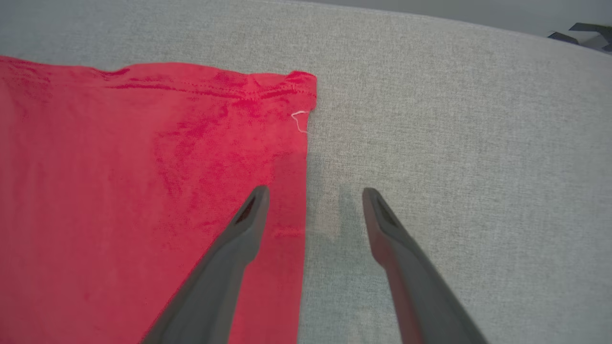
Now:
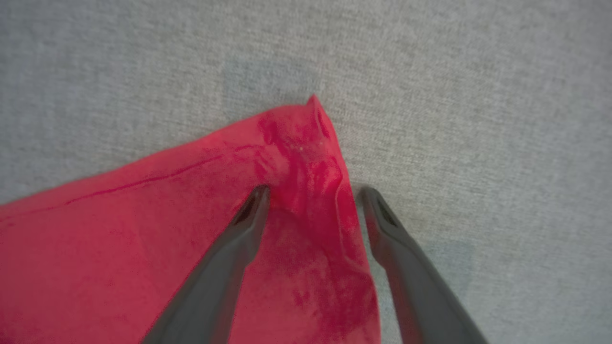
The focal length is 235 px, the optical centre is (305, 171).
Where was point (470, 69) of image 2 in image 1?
[349, 220]
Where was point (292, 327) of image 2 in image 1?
out of view
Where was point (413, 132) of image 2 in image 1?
[321, 259]
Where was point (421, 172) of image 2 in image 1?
[331, 282]
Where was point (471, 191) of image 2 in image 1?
[367, 291]
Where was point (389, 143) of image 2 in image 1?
[308, 267]
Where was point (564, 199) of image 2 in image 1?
hidden
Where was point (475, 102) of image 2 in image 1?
[357, 237]
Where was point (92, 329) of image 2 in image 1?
out of view
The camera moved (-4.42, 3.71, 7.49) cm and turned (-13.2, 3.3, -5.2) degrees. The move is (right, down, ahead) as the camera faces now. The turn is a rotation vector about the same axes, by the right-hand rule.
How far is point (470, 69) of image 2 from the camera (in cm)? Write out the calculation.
In image 1: (349, 220)
Lens distortion: small
With the camera's turn undone = (349, 220) rotated by (13.2, -3.3, 5.2) degrees = (332, 168)
Shift in x = 332 − 470 = -138 px
Pixels from centre = 332 − 305 = 27 px
Depth = (focal length × move right − pixels from centre × move ahead) / shift = (235 × (-4.42) − 27 × 7.49) / (-138) = (-1038.7 − 202.23) / (-138) = -1240.93 / (-138) = 9.0 cm
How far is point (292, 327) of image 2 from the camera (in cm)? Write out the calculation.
In image 1: out of view, so can't triangulate
Estimated depth ≈ 10.6 cm
